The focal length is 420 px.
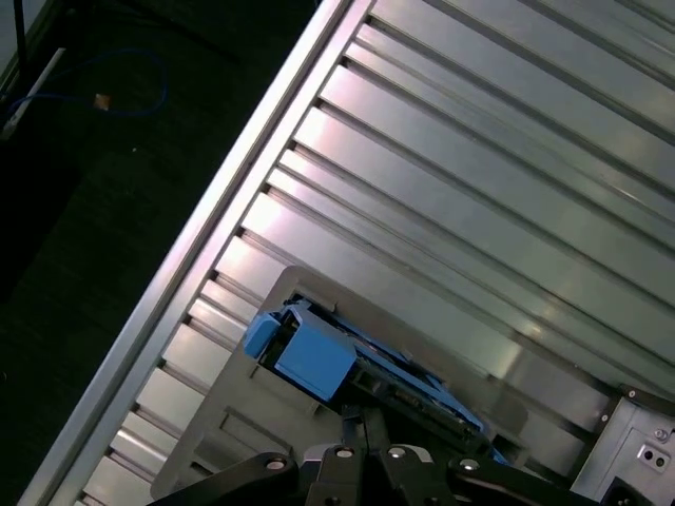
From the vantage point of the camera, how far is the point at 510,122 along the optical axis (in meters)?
0.329

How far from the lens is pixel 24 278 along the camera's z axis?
1.101m

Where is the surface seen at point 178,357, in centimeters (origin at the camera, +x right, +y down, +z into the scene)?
(-12.3, 7.7, 32.2)

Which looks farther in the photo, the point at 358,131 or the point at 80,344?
the point at 80,344

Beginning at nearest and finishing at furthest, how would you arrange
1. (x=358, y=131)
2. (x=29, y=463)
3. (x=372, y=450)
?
(x=372, y=450)
(x=358, y=131)
(x=29, y=463)

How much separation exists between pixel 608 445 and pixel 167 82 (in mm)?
1231

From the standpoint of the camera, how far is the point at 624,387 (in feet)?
1.024

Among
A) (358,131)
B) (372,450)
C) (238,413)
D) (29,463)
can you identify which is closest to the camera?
(372,450)

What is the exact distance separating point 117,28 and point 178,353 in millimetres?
1184

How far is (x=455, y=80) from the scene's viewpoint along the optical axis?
0.331 m

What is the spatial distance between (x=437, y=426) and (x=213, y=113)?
1.125 meters

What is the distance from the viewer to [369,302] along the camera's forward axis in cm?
32.5

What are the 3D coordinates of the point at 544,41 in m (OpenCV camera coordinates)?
(0.165, -0.173, 0.330)

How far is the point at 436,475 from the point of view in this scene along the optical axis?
0.097 meters

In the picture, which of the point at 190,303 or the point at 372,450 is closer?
the point at 372,450

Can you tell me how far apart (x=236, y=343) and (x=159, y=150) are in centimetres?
96.5

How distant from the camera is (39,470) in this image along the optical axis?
0.316 m

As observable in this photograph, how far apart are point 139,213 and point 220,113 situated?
34.6 cm

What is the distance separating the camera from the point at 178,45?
113.9 cm

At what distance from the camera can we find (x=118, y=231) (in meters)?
1.108

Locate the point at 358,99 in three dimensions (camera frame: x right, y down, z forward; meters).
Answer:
(0.016, -0.126, 0.330)

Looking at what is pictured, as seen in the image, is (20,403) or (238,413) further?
(20,403)

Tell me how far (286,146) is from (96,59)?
1116 mm
